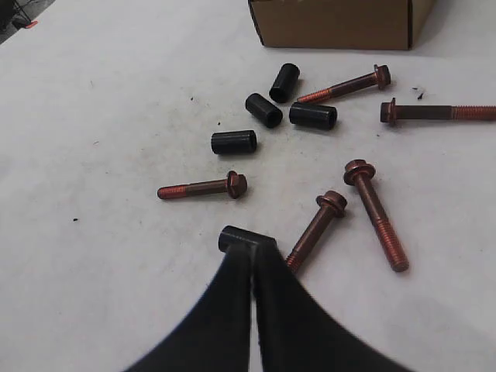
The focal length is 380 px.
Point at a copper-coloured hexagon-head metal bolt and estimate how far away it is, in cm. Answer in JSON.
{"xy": [333, 203], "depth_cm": 22.4}
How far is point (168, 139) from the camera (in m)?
0.333
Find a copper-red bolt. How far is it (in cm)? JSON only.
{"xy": [391, 112], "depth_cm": 25.9}
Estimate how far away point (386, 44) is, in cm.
31.6
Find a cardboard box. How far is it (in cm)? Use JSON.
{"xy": [388, 25], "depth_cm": 30.2}
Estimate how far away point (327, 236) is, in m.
0.228
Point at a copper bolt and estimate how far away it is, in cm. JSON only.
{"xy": [359, 174], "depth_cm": 23.2}
